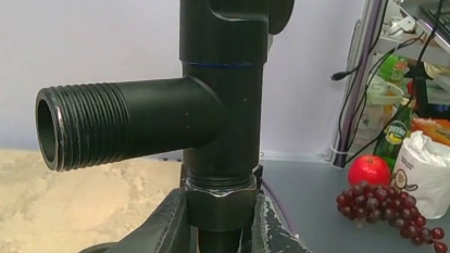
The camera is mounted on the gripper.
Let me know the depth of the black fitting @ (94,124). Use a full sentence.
Seen from the camera, the black fitting @ (94,124) lies at a depth of 9.6 cm.
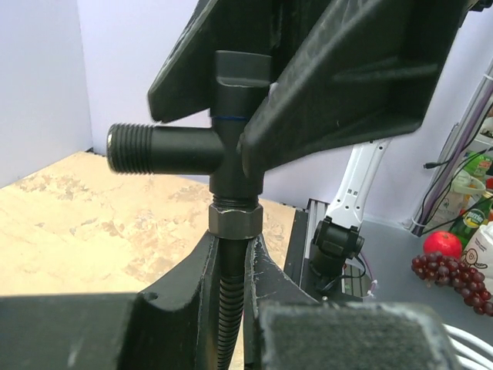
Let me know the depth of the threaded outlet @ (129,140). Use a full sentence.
Seen from the camera, the threaded outlet @ (129,140) lies at a depth of 11.2 cm.
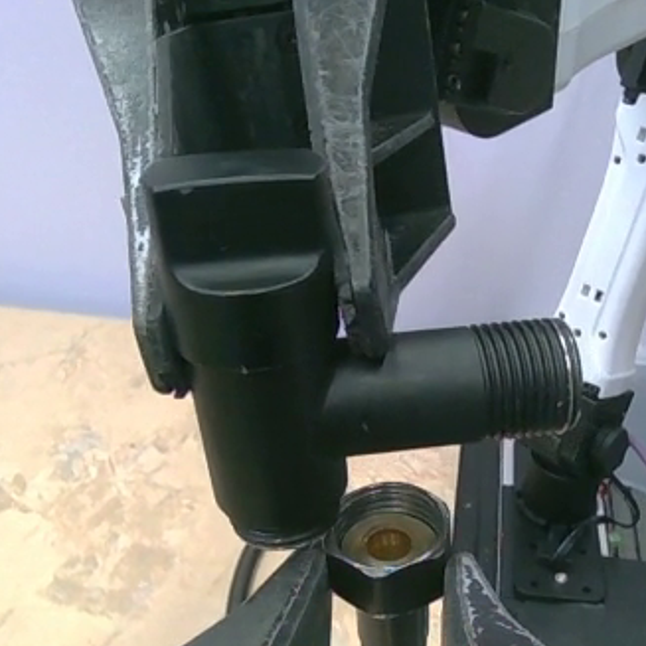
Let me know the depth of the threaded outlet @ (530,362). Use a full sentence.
Seen from the camera, the threaded outlet @ (530,362) lies at a depth of 12.5 cm.
